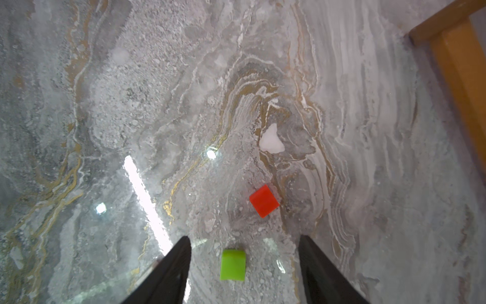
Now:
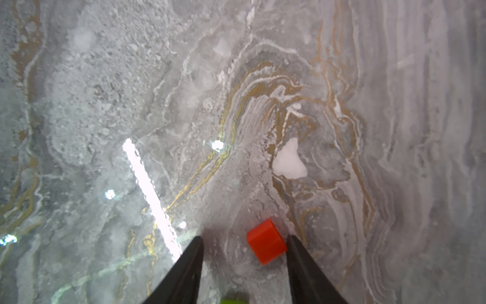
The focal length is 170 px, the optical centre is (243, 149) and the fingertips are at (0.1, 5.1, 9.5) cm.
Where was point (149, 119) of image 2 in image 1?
[167, 112]
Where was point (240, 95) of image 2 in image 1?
[234, 93]
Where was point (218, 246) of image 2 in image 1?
[220, 207]
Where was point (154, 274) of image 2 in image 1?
[171, 232]
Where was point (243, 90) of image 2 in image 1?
[236, 90]
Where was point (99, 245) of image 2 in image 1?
[128, 210]
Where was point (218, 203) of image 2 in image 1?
[220, 173]
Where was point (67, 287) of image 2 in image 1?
[101, 246]
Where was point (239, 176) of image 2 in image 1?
[235, 152]
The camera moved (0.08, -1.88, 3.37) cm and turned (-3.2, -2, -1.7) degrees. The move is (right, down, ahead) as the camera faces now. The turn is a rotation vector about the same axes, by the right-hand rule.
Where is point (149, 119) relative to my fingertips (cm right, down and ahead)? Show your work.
In image 1: (167, 112)
Lens distortion: small
Without the rotation = (167, 112) rotated by (3.2, 2, 1.7) degrees = (174, 100)
Shift in x = 174 - 149 = 25 px
Pixels from centre = 174 - 243 = -69 px
Depth = (focal length × move right - pixels from centre × move ahead) / shift = (170 × 0.08 - (-69) × 3.37) / 25 = (13.6 - (-232.53)) / 25 = 246.13 / 25 = 9.8 cm
Right of the camera = (x - centre x) × depth / focal length = (149 - 243) × 9.8 / 170 = -5.4 cm
Down from the camera = (y - centre y) × depth / focal length = (119 - 149) × 9.8 / 170 = -1.7 cm
From the fingertips = (right, down, depth) - fingertips = (-5.4, -1.7, 9.8) - (0.1, 5.1, 9.5) = (-5.5, -6.8, 0.3) cm
Between the fingers? no
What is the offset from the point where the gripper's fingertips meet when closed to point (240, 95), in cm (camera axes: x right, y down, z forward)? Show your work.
In image 1: (234, 93)
Lens distortion: small, but non-square pixels can throw off triangulation
Depth by eye ≈ 9.2 cm
Right of the camera ≈ -0.1 cm
Down from the camera ≈ -2.7 cm
From the fingertips = (right, down, depth) - fingertips = (-0.1, -2.7, 9.2) - (0.1, 5.1, 9.5) = (-0.2, -7.8, -0.3) cm
Between the fingers? no
